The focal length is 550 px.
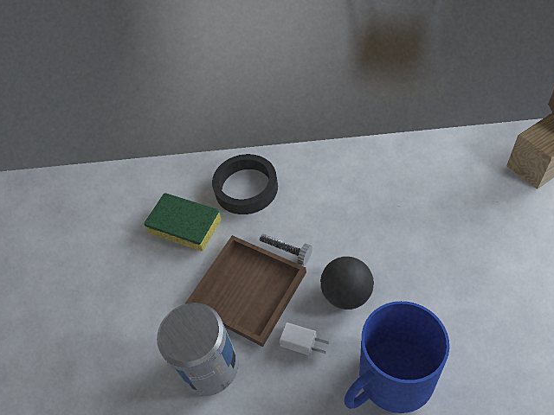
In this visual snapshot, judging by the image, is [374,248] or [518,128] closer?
[374,248]

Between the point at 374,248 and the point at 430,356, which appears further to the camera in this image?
the point at 374,248

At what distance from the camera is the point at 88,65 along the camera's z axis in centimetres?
237.9

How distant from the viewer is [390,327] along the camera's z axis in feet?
2.099

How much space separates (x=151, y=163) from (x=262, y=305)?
0.322m

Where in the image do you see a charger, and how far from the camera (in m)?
(299, 339), 0.668 m

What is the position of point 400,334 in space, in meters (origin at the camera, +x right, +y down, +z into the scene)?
(0.147, 0.151, 0.655)

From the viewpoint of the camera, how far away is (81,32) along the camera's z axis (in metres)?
2.526

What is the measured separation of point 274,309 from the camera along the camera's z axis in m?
0.715

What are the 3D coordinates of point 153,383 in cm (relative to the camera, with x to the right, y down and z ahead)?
(-15.3, 21.9, 67.7)

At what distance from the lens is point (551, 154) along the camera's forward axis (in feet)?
2.402

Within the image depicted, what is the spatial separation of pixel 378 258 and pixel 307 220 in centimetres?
11.7

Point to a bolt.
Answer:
[289,248]

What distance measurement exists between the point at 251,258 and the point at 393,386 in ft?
0.917

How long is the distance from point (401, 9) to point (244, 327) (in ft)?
6.676

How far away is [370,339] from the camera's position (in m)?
0.636

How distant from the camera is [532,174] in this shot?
77.4 cm

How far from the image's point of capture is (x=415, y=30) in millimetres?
2281

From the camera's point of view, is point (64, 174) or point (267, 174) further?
point (64, 174)
